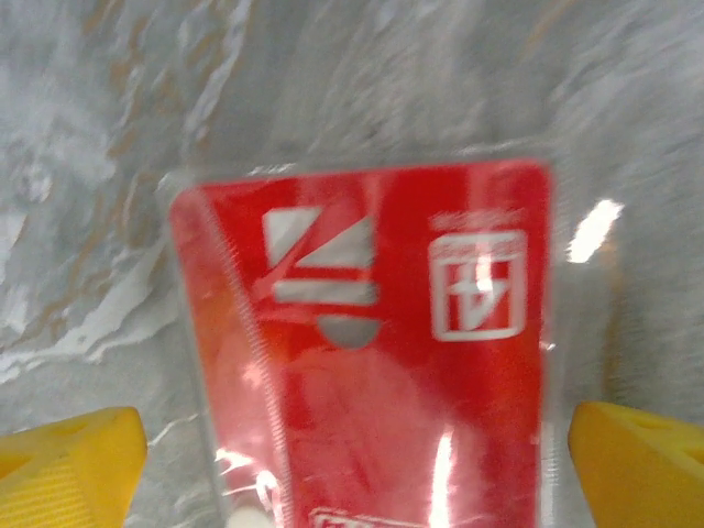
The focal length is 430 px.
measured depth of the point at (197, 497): 0.13 meters
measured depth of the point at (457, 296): 0.09 meters
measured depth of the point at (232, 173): 0.10 meters
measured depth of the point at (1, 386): 0.13 meters
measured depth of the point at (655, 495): 0.07 meters
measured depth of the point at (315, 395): 0.11 meters
